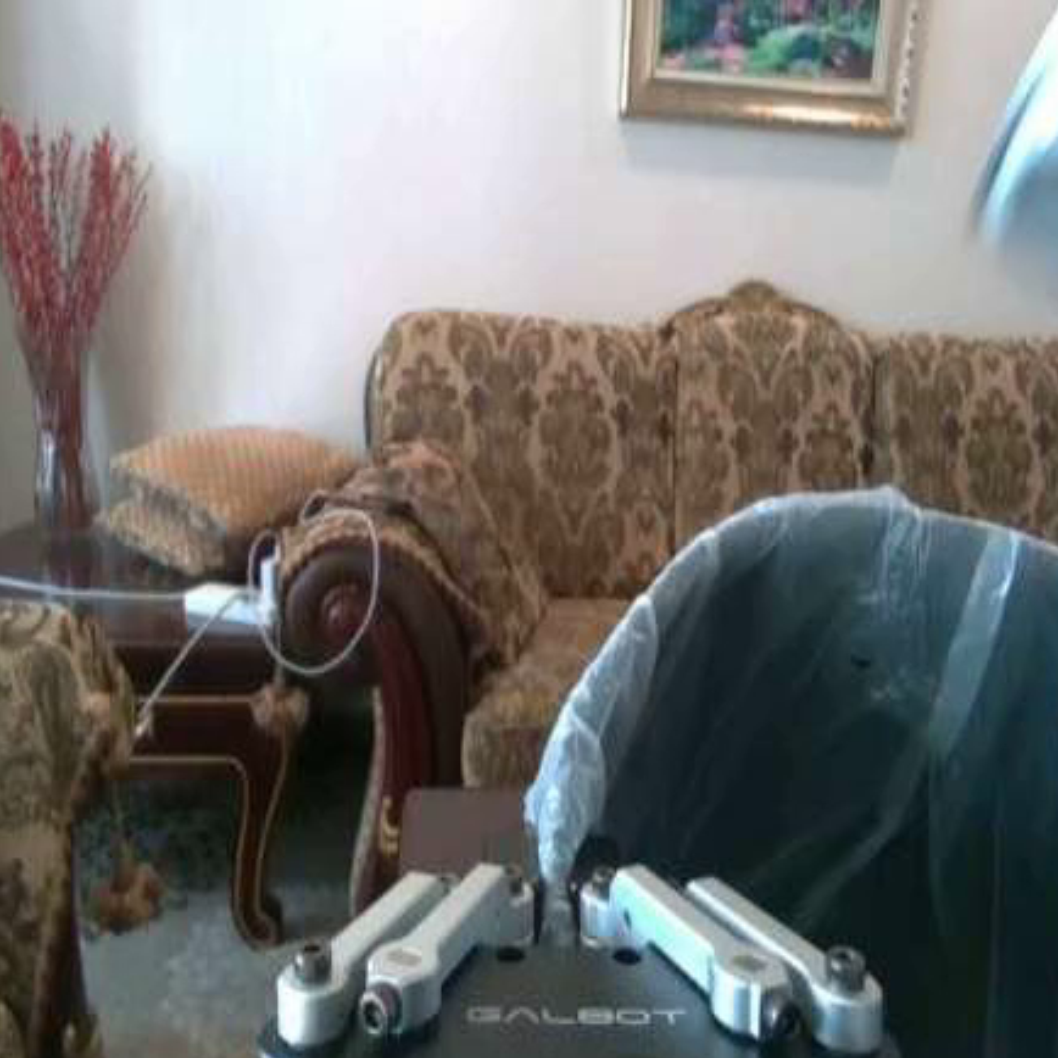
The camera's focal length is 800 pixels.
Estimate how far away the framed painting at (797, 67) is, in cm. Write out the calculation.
True span ≈ 79.6 cm
Opposite edges: (625, 67), (910, 67)
Span in the image = 910 - 625 = 285 px
Distance from the camera = focal length * true span / span in the image = 800 * 79.6 / 285 = 223.4 cm
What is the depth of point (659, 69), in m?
2.146
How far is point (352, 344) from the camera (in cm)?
220.0
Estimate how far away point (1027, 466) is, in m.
2.051
